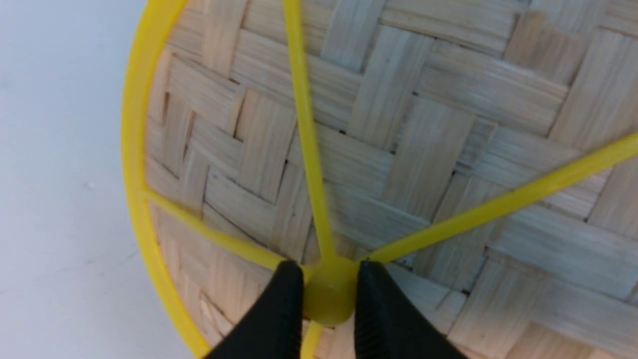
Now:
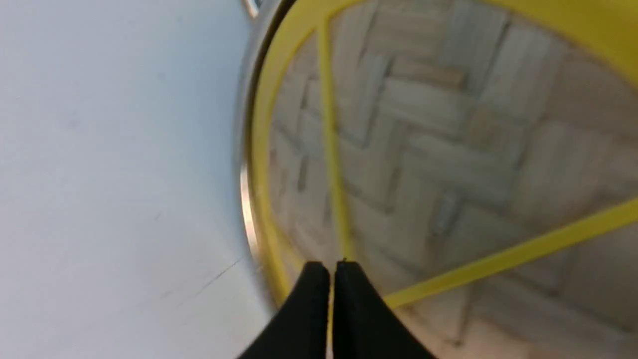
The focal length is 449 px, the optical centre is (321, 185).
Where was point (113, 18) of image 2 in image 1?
out of view
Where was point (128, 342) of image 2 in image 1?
[55, 298]
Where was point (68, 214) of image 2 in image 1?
out of view
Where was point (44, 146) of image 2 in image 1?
out of view
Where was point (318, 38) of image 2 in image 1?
out of view
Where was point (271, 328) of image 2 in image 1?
on the gripper
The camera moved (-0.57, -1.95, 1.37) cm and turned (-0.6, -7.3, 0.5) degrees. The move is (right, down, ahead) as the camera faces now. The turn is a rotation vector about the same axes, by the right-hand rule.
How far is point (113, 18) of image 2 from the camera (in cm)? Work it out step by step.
In image 1: out of view, so can't triangulate
Estimated depth: about 22.5 cm
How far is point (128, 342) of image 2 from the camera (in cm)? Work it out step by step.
In image 1: (55, 298)
Lens distortion: small
With the camera's turn undone = (55, 298) rotated by (0.6, 7.3, -0.5) degrees = (129, 288)
Shift in y = 288 - 342 = -54 px
Pixels from centre = 288 - 185 = 103 px
Depth = (focal length * move down - pixels from centre * move ahead) / shift = (449 * (-1.95) - 103 * 1.37) / (-54) = (-875.55 - 141.11) / (-54) = -1016.66 / (-54) = 18.8 cm
